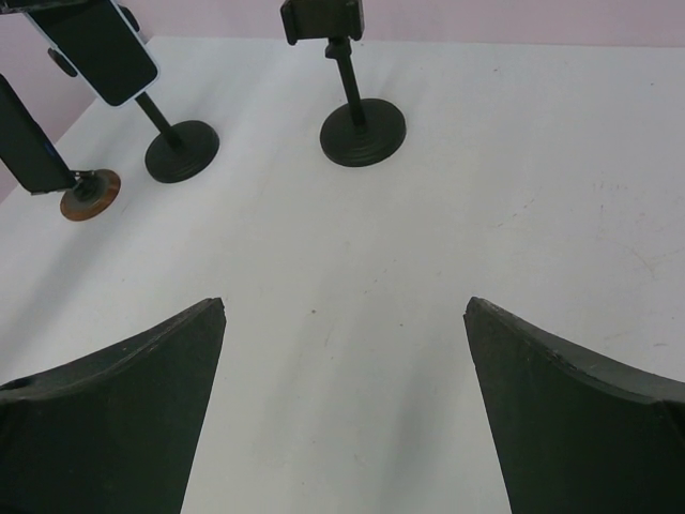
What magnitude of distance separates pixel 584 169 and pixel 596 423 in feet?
1.464

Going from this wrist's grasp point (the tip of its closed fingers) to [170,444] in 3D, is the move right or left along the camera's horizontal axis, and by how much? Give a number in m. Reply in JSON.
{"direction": "left", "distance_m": 0.044}

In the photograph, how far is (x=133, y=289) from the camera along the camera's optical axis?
50.0 cm

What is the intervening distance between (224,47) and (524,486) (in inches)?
32.18

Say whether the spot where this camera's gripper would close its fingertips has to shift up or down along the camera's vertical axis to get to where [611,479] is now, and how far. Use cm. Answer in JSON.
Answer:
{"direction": "down", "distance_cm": 2.0}

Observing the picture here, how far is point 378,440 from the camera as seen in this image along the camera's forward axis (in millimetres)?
352

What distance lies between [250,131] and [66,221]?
294 millimetres

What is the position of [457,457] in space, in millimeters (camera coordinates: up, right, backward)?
(-158, 88, -332)

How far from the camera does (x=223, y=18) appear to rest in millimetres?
721

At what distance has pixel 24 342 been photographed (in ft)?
1.629

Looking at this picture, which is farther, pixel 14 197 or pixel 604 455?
pixel 14 197

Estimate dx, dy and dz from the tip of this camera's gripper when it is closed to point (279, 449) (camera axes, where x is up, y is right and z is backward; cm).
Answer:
(-15.0, -5.8, -21.8)

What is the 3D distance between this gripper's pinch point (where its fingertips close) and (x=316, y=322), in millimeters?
279

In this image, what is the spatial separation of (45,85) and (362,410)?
770mm

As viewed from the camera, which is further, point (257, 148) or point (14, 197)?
point (14, 197)

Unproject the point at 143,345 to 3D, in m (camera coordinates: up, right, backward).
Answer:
(-0.020, -0.049, -0.099)

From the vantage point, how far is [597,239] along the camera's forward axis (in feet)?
1.313

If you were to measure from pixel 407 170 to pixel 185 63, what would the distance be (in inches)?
19.70

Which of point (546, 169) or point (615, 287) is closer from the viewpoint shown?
point (615, 287)

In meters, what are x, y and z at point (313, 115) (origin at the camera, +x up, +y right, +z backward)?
(0.205, -0.048, -0.591)

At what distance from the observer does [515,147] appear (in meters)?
0.481

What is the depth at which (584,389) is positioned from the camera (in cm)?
7.5

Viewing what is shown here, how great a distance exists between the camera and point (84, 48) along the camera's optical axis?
0.419 meters

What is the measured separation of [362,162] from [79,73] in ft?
1.037

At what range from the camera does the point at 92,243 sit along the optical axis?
55.8cm

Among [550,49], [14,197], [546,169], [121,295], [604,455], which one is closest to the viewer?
[604,455]

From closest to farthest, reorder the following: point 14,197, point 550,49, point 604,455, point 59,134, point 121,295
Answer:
point 604,455 → point 121,295 → point 550,49 → point 14,197 → point 59,134
